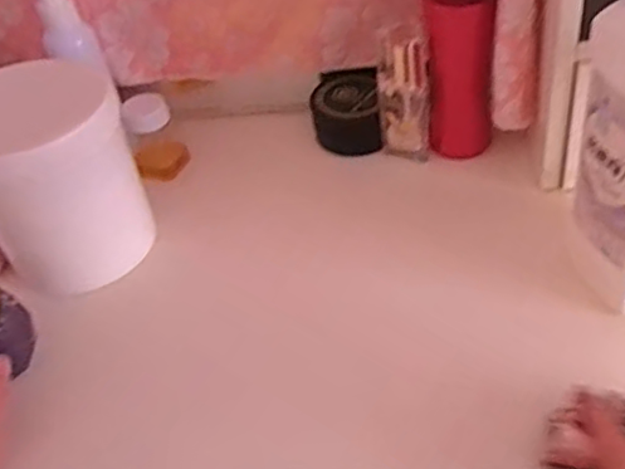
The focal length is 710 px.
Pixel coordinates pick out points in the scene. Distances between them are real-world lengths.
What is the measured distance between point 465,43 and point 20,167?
32.6 cm

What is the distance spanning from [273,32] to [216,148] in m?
0.116

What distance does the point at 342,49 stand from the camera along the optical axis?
2.038 ft

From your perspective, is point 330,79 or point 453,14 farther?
point 330,79

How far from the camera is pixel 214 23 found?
0.622 meters

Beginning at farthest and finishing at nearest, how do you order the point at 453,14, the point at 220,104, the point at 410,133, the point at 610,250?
1. the point at 220,104
2. the point at 410,133
3. the point at 453,14
4. the point at 610,250

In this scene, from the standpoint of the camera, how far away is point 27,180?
0.485m

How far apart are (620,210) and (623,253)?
3.1 cm

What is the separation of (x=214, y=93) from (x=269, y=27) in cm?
9.5

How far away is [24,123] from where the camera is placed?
46.9 cm

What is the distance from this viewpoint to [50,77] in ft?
1.670

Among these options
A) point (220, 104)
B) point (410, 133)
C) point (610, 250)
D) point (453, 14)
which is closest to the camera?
point (610, 250)

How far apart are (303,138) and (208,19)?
0.428ft

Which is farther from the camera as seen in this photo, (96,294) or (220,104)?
(220,104)

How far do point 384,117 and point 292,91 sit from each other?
103mm

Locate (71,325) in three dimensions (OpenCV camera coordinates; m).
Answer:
(-0.168, 0.063, 0.534)

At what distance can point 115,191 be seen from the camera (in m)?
0.537

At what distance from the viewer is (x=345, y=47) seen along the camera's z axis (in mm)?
620

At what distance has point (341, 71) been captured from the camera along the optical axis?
0.635 m

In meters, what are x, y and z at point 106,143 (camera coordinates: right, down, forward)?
(-0.138, -0.062, 0.502)

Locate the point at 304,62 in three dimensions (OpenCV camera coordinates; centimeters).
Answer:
(-0.6, -15.4, 63.4)

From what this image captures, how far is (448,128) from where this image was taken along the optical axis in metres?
0.598

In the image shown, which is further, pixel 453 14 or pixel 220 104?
pixel 220 104
